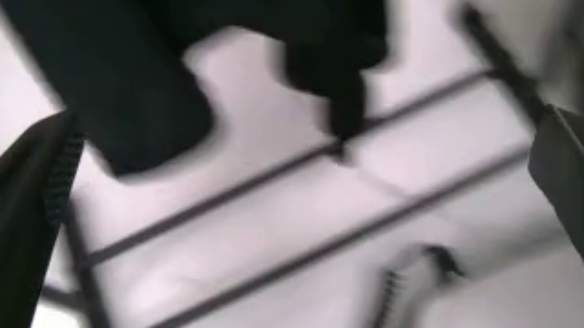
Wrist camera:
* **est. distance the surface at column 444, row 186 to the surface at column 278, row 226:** 248 millimeters
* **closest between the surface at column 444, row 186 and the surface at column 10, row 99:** The surface at column 444, row 186
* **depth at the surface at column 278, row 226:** 875 millimeters
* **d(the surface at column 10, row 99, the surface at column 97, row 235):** 336 millimeters
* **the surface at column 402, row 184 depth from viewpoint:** 877 millimeters
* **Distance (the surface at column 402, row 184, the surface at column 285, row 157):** 181 millimeters
